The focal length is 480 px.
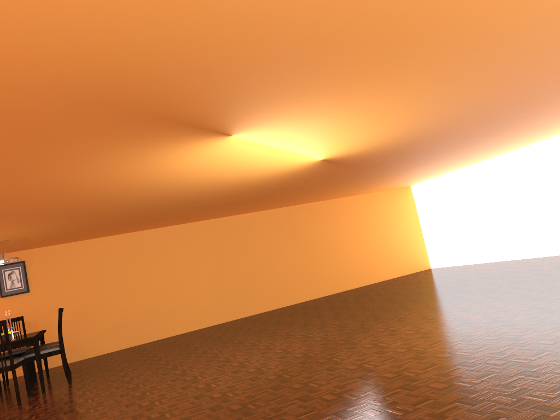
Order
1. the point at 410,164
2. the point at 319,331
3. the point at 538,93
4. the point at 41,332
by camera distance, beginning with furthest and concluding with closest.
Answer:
the point at 410,164, the point at 41,332, the point at 319,331, the point at 538,93

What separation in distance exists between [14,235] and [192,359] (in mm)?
2522

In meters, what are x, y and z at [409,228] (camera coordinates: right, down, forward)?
(2.61, 0.38, 9.75)

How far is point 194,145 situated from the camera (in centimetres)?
341

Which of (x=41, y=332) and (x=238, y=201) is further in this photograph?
(x=238, y=201)

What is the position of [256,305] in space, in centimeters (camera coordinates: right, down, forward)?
(-39, 162, 820)

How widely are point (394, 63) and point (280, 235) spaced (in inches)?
242

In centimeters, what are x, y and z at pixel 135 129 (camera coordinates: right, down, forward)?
(-83, -47, 280)

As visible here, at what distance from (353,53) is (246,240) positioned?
20.2 feet

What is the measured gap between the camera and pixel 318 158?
4844mm

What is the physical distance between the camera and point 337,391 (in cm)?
280

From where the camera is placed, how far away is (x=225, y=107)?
2.75 metres

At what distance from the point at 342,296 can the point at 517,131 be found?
12.4 feet

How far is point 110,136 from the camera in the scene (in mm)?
2837

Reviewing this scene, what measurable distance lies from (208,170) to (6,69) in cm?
252

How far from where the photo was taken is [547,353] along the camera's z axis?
8.75ft

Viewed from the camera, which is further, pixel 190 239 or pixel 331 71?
pixel 190 239

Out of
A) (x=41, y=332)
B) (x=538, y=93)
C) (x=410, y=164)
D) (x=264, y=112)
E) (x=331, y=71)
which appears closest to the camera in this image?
(x=331, y=71)

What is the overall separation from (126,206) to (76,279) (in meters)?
2.58

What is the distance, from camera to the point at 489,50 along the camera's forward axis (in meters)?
2.76

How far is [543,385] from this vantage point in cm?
221

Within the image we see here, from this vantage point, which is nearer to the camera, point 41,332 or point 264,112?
point 264,112

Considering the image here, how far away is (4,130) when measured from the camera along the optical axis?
2.39m
